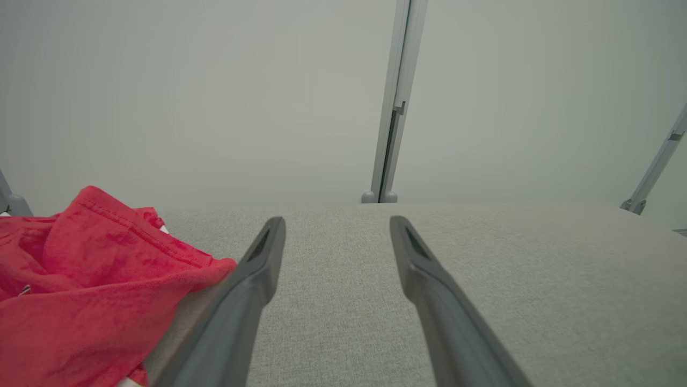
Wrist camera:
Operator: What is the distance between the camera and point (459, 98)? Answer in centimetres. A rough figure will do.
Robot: 72 centimetres
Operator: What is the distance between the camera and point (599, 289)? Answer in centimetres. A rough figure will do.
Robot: 31 centimetres
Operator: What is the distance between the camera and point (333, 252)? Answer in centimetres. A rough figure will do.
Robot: 33 centimetres
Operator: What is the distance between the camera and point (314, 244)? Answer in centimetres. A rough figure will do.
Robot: 34 centimetres
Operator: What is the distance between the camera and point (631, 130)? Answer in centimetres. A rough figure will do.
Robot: 85 centimetres
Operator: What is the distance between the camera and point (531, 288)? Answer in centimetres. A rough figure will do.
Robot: 30 centimetres
